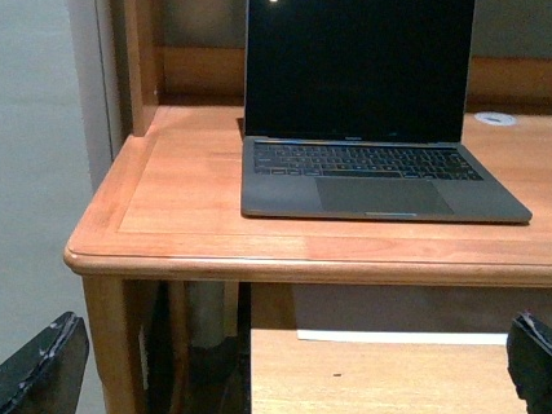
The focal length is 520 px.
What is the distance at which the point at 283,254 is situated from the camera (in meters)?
0.41

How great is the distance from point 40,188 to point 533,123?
71.0 cm

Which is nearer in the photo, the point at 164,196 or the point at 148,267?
the point at 148,267

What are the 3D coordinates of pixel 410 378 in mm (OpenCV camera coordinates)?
(102, 131, 393)

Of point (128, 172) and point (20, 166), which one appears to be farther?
point (20, 166)

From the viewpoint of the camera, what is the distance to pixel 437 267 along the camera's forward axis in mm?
411

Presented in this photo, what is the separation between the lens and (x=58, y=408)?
0.09 metres

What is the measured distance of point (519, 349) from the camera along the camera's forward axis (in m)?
0.10

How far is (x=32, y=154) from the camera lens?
69.6 centimetres

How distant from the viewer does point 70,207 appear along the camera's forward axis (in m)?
0.74

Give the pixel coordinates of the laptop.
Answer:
[365,102]

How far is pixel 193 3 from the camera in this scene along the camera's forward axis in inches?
31.58

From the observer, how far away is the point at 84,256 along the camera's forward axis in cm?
40.3

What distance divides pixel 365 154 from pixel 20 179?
47.5cm

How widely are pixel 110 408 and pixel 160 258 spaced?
19.8 centimetres

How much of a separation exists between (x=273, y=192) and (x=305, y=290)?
10.0 centimetres

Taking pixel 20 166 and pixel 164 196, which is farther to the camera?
pixel 20 166

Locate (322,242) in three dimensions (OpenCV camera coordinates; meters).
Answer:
(0.038, 0.030, 0.430)
